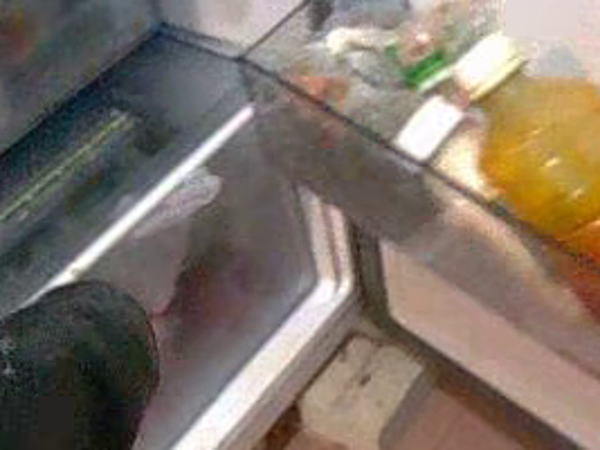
For the spot at (562, 226) and the spot at (387, 318), which is farther from the camera?
Answer: The spot at (387, 318).
For the spot at (86, 23) and the spot at (203, 385), which is farther from the camera?
Answer: The spot at (203, 385).
For the spot at (574, 448) and the spot at (531, 86), which is farther from the camera?
Answer: The spot at (574, 448).
How far is the spot at (203, 385) away from the spot at (574, 448), in cm?
Answer: 36.9 cm.
How far away does the spot at (171, 205) sit from the point where this was shot, in cm?
Answer: 66.8 cm.
So how far is the spot at (387, 318) from the spot at (531, 86), in cm?
Answer: 51.9 cm.
